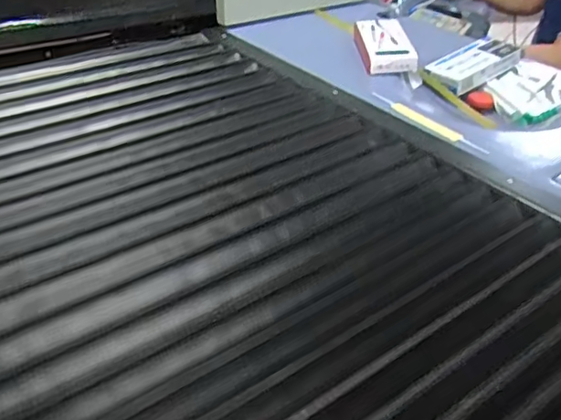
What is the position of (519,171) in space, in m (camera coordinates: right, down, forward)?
(0.260, -0.042, 0.618)

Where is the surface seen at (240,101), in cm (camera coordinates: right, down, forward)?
(-5.2, -14.3, 74.9)

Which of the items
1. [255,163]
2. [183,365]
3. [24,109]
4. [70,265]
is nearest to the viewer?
[183,365]

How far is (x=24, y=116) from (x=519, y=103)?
655 mm

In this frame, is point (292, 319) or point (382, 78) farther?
point (382, 78)

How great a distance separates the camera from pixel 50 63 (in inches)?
32.83

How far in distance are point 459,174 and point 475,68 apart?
27.2cm

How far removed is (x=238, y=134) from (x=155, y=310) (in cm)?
28.0

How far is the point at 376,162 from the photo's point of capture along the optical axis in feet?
2.08

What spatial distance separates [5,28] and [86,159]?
28.0cm

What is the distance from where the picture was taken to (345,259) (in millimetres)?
498

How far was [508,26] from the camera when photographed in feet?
7.07

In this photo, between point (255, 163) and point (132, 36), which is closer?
point (255, 163)

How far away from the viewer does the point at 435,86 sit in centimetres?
81.0

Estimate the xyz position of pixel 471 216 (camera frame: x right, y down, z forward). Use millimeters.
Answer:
(187, 7, 554)

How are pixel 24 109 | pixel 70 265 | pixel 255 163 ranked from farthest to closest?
1. pixel 24 109
2. pixel 255 163
3. pixel 70 265

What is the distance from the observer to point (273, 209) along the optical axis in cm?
56.8

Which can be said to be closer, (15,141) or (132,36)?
(15,141)

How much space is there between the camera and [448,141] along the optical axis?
2.184 feet

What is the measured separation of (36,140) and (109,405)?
15.82 inches

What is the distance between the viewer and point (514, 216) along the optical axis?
0.55 m

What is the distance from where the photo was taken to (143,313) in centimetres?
45.5

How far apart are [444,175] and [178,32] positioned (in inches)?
21.38
